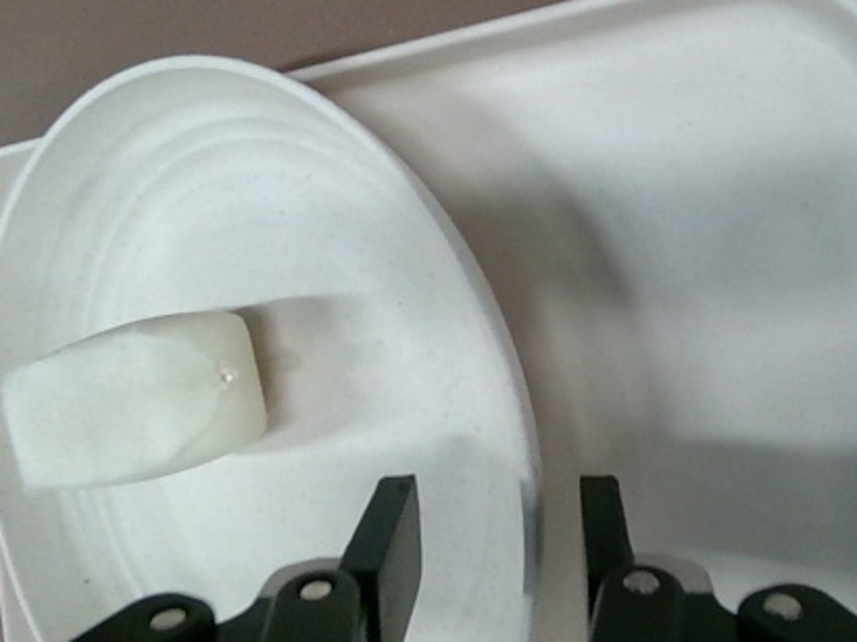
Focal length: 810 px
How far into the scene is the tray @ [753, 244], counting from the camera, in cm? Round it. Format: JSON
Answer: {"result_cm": 16}
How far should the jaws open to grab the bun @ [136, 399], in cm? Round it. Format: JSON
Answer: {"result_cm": 4}
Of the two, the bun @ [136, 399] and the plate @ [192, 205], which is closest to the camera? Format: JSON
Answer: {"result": "bun"}
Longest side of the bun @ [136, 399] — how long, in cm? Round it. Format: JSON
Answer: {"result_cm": 6}
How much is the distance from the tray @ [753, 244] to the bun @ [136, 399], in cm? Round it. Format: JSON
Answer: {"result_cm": 14}
